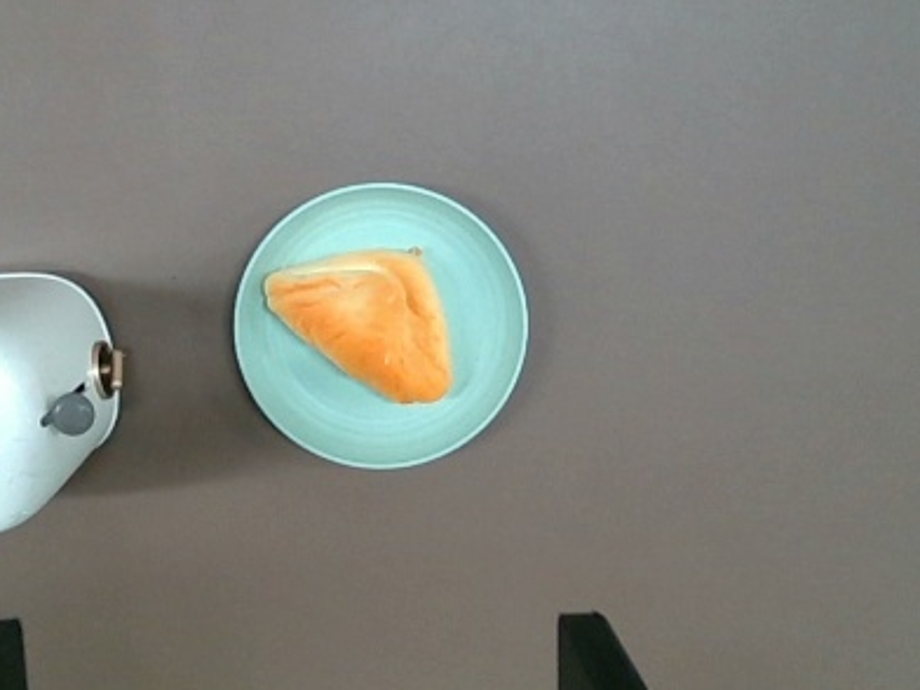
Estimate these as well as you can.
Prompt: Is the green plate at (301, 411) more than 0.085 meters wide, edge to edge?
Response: yes

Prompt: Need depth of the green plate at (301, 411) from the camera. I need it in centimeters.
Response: 63.8 centimeters

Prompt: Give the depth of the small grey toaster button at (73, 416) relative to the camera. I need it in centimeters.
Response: 50.1 centimeters

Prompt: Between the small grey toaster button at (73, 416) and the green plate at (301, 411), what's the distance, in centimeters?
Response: 18.1 centimeters

